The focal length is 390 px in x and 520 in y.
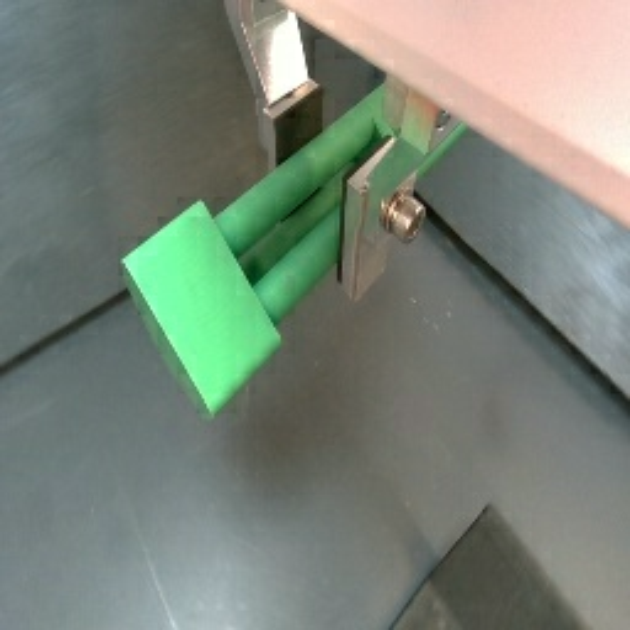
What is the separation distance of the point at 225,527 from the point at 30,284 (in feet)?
0.51

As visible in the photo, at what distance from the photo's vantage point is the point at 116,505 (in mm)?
194

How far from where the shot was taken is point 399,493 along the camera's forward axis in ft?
0.67

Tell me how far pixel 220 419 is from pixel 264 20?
0.508 feet

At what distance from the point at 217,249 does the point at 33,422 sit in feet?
0.58

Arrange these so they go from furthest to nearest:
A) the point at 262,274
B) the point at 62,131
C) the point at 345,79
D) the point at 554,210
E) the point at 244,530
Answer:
1. the point at 345,79
2. the point at 554,210
3. the point at 62,131
4. the point at 244,530
5. the point at 262,274

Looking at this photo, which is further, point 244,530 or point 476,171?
point 476,171

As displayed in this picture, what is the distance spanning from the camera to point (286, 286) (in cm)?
12.0

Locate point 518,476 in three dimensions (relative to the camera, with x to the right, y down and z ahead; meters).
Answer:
(0.116, 0.067, 0.210)

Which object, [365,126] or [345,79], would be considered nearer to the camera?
[365,126]

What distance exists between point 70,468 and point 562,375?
29.1 centimetres

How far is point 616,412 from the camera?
230 mm

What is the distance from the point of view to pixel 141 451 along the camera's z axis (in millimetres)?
207

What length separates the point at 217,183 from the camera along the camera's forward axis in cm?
26.8

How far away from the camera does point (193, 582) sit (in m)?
0.18

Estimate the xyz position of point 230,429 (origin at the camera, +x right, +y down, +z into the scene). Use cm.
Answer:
(-4.4, 4.8, 21.5)

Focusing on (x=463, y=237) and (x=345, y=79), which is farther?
(x=345, y=79)

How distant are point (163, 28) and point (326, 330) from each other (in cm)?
17.8

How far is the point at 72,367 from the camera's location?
228 millimetres

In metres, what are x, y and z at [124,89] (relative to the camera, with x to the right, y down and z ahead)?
(-0.113, -0.104, 0.234)

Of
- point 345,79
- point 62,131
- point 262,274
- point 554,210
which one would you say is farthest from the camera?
point 345,79

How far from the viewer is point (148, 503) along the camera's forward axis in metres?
0.20

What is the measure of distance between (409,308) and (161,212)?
0.564 feet
